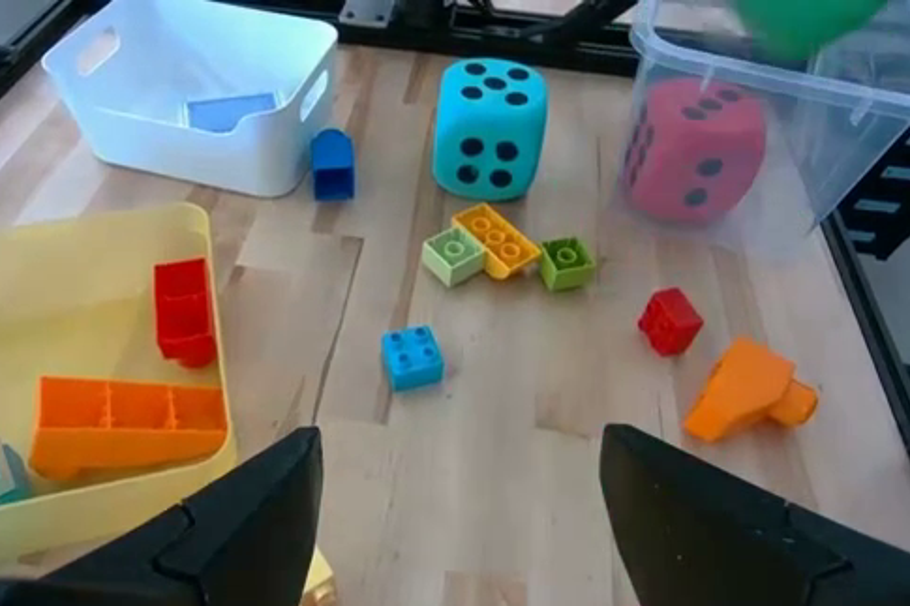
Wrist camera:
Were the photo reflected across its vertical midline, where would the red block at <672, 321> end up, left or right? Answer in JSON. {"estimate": "left"}
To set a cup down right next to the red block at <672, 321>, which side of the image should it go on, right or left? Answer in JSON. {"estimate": "right"}
